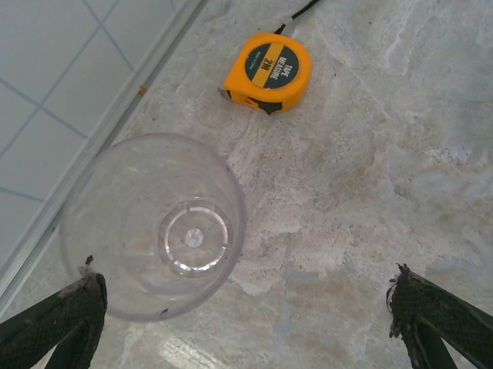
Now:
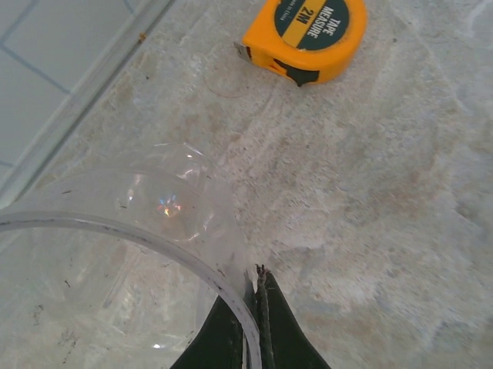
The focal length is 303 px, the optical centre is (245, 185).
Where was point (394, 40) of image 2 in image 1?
[335, 74]
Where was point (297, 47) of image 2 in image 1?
[264, 87]
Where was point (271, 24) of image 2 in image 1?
[243, 73]
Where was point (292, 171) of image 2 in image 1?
[271, 177]
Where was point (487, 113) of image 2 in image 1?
[407, 120]
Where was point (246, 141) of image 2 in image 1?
[234, 159]
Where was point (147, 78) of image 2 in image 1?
[153, 119]
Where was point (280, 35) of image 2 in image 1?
[250, 80]
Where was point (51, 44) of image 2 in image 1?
[75, 102]
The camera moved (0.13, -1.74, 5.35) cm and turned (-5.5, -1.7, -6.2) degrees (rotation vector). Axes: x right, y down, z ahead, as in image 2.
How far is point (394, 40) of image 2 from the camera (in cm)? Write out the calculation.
Match in image 1: (335, 74)
Lens distortion: small
Without the rotation = (335, 74) rotated by (5.5, 1.7, 6.2) degrees = (362, 50)
Shift in x = 362 - 394 = -32 px
Pixels from centre = 362 - 245 = 117 px
Depth = (focal length · move right - pixels from centre · move ahead) / shift = (303 · 0.13 - 117 · 5.35) / (-32) = (39.39 - 625.95) / (-32) = -586.56 / (-32) = 18.3 cm
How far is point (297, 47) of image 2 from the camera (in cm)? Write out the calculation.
Match in image 1: (264, 87)
Lens distortion: small
Without the rotation = (264, 87) rotated by (5.5, 1.7, 6.2) degrees = (286, 57)
Shift in x = 286 - 297 = -11 px
Pixels from centre = 286 - 245 = 41 px
Depth = (focal length · move right - pixels from centre · move ahead) / shift = (303 · 0.13 - 41 · 5.35) / (-11) = (39.39 - 219.35) / (-11) = -179.96 / (-11) = 16.4 cm
